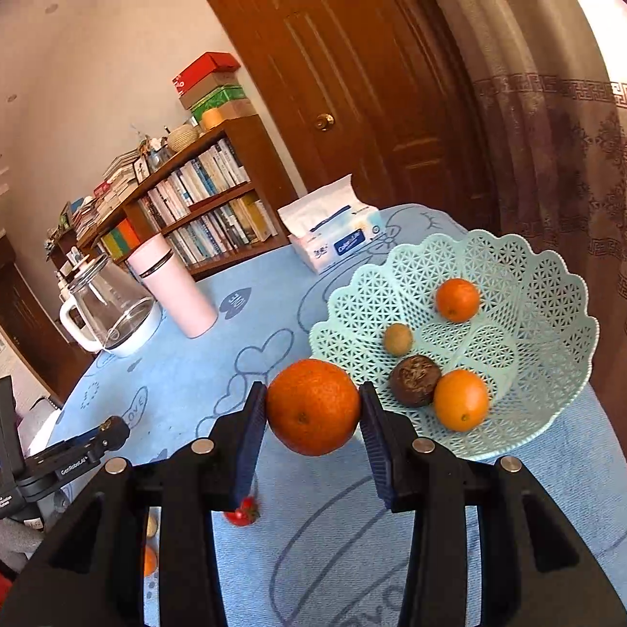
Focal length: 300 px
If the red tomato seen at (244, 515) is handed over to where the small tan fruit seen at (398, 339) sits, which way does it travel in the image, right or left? right
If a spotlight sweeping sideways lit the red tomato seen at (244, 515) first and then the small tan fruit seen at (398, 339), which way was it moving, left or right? right
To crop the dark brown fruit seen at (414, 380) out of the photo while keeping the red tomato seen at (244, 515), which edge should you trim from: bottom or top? top
